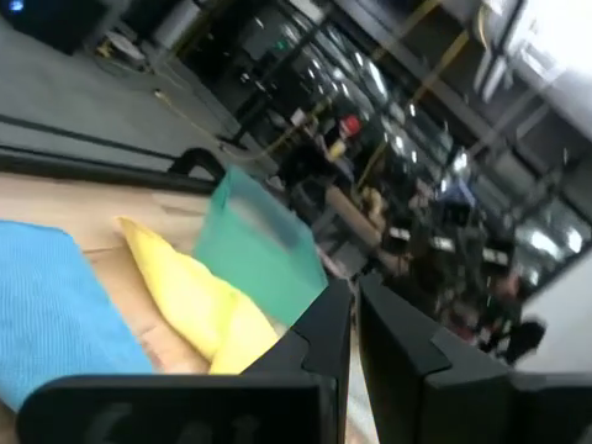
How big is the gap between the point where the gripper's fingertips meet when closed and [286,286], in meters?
0.413

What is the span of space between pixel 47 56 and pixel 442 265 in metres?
3.318

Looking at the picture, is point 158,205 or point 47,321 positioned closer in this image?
point 47,321

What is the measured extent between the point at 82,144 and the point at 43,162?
2260mm

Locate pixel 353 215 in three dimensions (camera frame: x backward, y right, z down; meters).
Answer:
(-2.069, 0.300, -0.035)

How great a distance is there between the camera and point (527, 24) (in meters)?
3.483

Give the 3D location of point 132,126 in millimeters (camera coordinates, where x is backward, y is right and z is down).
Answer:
(-3145, -1261, -740)

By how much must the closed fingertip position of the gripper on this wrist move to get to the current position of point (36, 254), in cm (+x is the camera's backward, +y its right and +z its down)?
(-18.7, -20.3, 0.4)

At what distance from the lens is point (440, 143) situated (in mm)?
4210

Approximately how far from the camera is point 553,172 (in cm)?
398.0

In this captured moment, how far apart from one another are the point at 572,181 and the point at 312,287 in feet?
14.885

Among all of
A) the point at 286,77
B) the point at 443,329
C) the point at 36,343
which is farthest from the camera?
the point at 286,77

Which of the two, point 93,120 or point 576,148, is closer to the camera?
point 93,120

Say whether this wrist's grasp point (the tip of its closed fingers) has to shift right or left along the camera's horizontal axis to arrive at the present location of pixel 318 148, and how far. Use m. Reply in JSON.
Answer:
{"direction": "right", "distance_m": 0.242}

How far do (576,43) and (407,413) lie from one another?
14.187ft

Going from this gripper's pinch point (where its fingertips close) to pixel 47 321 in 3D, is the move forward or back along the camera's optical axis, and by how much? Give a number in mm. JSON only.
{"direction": "forward", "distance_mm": 141}

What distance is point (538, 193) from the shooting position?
13.206ft

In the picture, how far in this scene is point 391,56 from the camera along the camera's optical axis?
427.6cm

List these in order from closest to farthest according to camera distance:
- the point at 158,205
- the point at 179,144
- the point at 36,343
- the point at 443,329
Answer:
1. the point at 443,329
2. the point at 36,343
3. the point at 158,205
4. the point at 179,144

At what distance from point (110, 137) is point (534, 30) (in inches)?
144.04

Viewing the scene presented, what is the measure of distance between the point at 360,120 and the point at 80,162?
13.790ft

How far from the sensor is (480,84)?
160.23 inches

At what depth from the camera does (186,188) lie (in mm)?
627

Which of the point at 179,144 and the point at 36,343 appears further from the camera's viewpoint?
the point at 179,144

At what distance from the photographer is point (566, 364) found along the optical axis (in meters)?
4.015

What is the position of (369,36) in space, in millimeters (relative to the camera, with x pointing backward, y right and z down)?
(-4323, 804, -2022)

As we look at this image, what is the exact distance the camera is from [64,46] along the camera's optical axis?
10.287ft
